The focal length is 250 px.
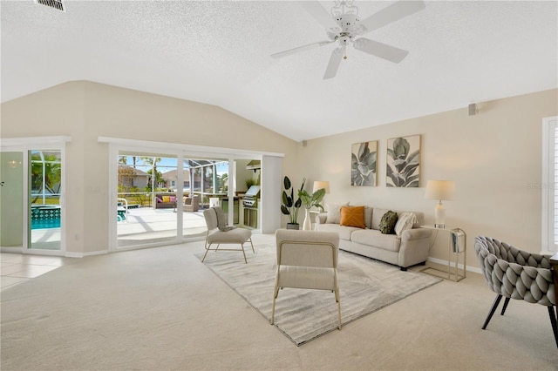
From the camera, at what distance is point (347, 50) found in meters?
3.53

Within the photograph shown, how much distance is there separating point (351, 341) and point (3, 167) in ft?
22.1

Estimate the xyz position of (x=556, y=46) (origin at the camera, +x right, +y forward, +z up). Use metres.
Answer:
(3.04, 2.78, 1.52)

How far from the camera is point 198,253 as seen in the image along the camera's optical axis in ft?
16.2

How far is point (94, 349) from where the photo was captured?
212 centimetres

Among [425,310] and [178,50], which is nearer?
[425,310]

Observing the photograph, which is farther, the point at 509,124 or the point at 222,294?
the point at 509,124

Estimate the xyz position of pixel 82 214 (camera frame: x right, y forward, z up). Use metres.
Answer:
(-3.62, 4.68, -0.54)

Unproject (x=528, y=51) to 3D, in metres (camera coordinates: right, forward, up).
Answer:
(2.89, 2.94, 1.55)

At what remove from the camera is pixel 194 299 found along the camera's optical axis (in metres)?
3.06

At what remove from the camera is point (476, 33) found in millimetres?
2803

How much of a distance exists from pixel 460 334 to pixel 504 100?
3495mm

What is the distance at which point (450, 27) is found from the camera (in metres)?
2.78

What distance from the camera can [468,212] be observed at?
421 centimetres

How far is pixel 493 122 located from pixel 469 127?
1.05 ft

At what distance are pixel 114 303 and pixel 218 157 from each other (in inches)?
157

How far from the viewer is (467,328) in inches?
97.2

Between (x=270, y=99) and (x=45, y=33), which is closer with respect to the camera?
(x=45, y=33)

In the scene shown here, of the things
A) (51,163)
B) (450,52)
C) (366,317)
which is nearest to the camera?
(366,317)

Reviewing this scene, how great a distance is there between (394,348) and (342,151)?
15.7 feet

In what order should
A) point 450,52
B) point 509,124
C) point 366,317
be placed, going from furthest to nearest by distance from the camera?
point 509,124, point 450,52, point 366,317

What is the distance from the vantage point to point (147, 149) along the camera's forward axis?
538 centimetres

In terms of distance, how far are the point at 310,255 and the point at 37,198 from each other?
5476 mm
